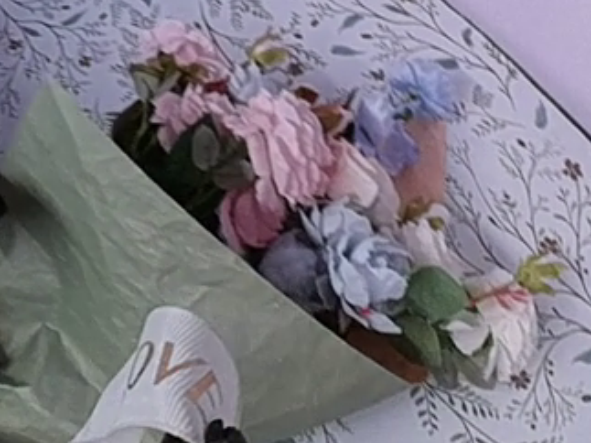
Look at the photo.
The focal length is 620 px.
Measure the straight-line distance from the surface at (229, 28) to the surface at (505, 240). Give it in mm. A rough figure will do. Looks like 318 mm.
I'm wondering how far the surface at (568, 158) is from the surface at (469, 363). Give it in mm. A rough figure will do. The distance is about 206 mm.
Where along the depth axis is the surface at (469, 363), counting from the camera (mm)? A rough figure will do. The camera is 386 mm from the surface at (469, 363).
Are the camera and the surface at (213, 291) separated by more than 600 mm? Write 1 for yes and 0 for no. 0
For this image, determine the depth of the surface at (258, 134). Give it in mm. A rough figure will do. It's about 353 mm away.
